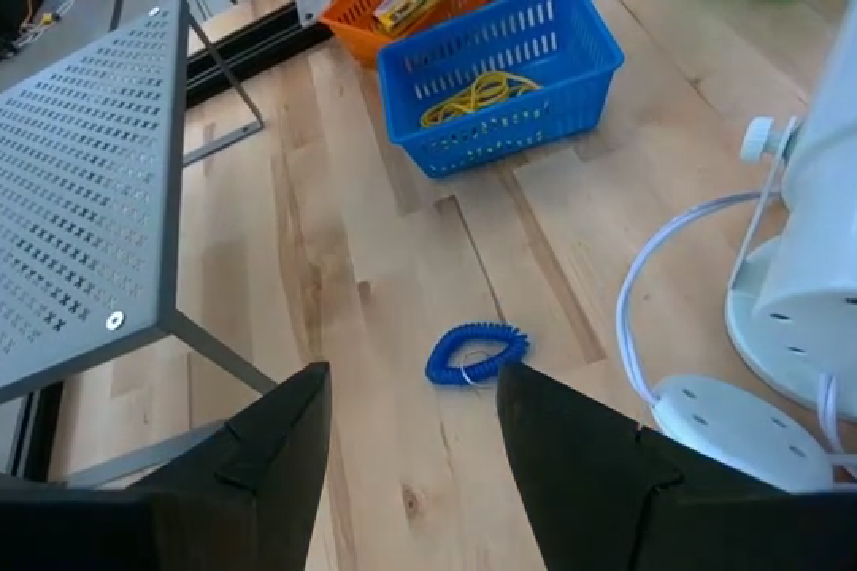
How far must the arm move sideways so the gripper is aligned with the grey perforated metal stand at (x=37, y=292), in cm?

left 18.9

Moving forward 30 cm along where it's aimed, does the hand stay short of the grey perforated metal stand at (x=37, y=292)? Write 1 for yes and 0 for no.

0

I need the approach-axis distance from the fingertips to the blue coil. (Unit: cm) Digits only.

17.2

